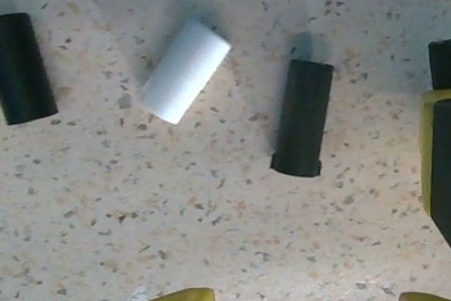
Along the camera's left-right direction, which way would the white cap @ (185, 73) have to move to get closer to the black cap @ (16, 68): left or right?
left
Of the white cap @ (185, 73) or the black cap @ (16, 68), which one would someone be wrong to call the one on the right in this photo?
the black cap
